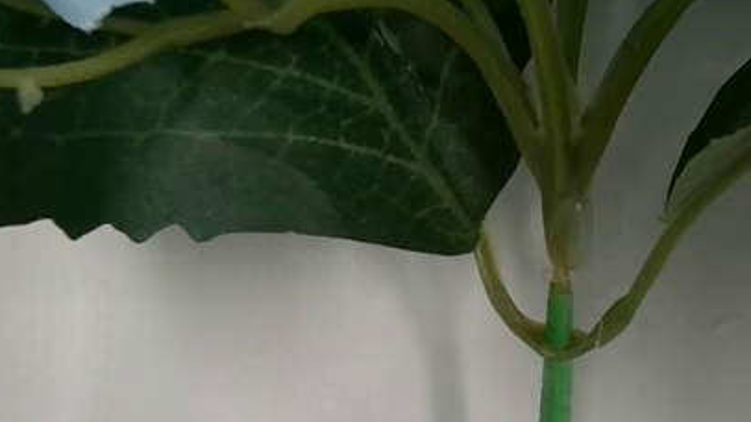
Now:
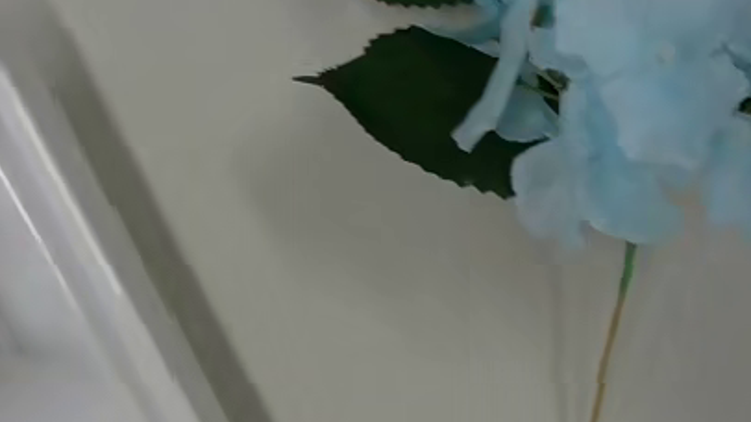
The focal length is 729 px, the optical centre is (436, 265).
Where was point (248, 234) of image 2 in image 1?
out of view
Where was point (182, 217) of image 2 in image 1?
out of view
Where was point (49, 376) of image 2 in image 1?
out of view
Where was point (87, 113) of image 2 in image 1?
out of view
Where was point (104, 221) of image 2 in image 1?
out of view
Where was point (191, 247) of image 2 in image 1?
out of view
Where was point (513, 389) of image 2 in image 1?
out of view
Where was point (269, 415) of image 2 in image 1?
out of view
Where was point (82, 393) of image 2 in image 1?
out of view
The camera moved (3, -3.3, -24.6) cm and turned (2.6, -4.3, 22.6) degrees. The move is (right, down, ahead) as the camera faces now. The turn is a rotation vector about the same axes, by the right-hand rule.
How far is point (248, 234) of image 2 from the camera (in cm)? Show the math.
Same point in image 1: out of view, so can't triangulate
Depth by eye: about 33.3 cm
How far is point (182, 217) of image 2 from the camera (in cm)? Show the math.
Same point in image 1: out of view, so can't triangulate
Depth by eye: about 33.0 cm
